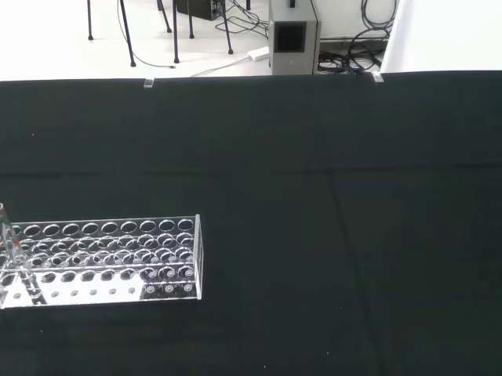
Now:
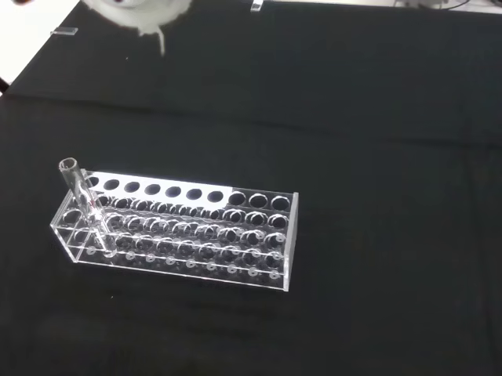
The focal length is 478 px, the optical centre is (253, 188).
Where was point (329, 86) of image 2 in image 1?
[217, 138]
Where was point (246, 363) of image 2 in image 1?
[172, 360]
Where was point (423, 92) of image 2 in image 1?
[293, 135]
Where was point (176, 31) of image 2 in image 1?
[76, 108]
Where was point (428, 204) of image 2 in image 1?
[306, 215]
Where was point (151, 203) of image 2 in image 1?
[71, 241]
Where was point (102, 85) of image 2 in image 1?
[11, 158]
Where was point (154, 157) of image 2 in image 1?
[67, 210]
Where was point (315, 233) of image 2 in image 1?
[219, 250]
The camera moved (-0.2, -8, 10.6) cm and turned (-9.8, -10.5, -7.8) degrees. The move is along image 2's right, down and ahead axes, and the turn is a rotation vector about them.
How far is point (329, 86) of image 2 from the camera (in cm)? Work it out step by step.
In image 1: (217, 138)
Lens distortion: small
With the camera's turn undone = (217, 138) rotated by (9.8, 10.5, 7.8) degrees = (318, 54)
Shift in y = 54 - 86 = -32 px
Pixels from centre = 54 - 188 = -134 px
Depth = (focal length * move down - pixels from centre * move ahead) / shift = (478 * (-8) - (-134) * 10.6) / (-32) = (-3824 - (-1420.4)) / (-32) = -2403.6 / (-32) = 75.1 cm
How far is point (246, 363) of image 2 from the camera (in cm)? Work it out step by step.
In image 1: (172, 360)
Lens distortion: small
With the camera's turn undone = (172, 360) rotated by (9.8, 10.5, 7.8) degrees = (246, 264)
Shift in y = 264 - 363 = -99 px
Pixels from centre = 264 - 188 = 76 px
Depth = (focal length * move down - pixels from centre * move ahead) / shift = (478 * (-8) - 76 * 10.6) / (-99) = (-3824 - 805.6) / (-99) = -4629.6 / (-99) = 46.8 cm
